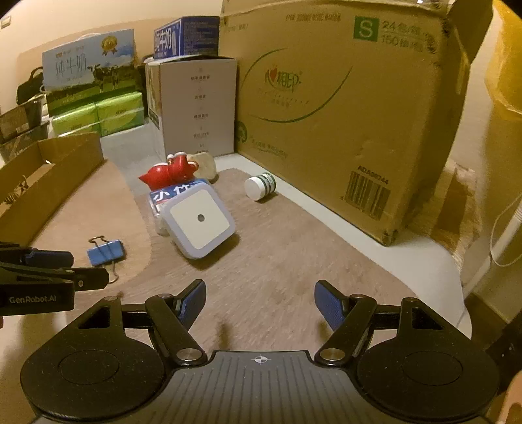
<question>Poking the blue binder clip so it moves toward the image's vertical centre line: left or right side?</question>
<answer>left</answer>
<question>Which side of the photo is the blue binder clip not on, right or left?</question>
<answer>right</answer>
